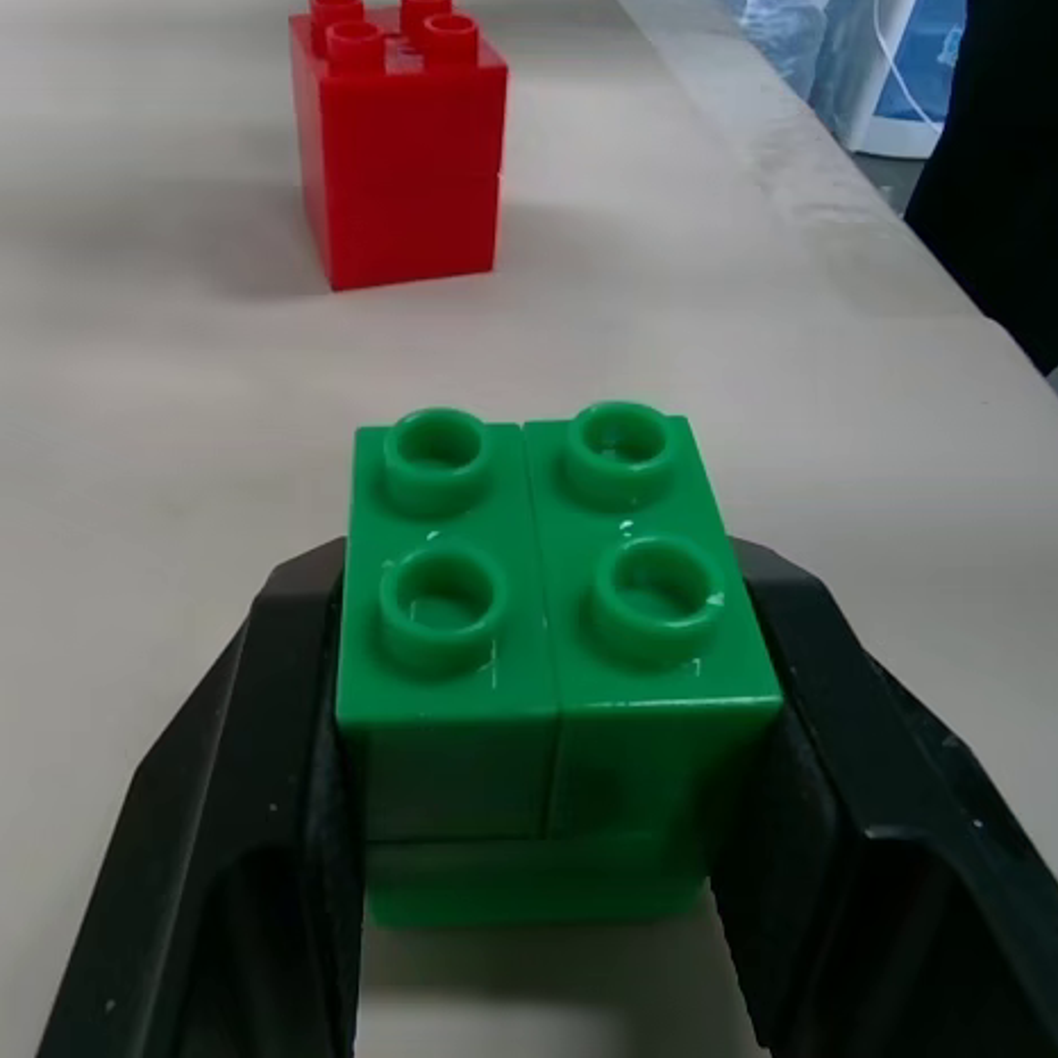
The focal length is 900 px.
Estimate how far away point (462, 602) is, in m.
0.074
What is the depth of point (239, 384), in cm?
14.4
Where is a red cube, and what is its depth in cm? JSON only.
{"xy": [396, 132], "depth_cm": 14.6}
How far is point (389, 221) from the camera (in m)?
0.156
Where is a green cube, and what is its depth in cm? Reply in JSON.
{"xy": [559, 623], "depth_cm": 7.2}
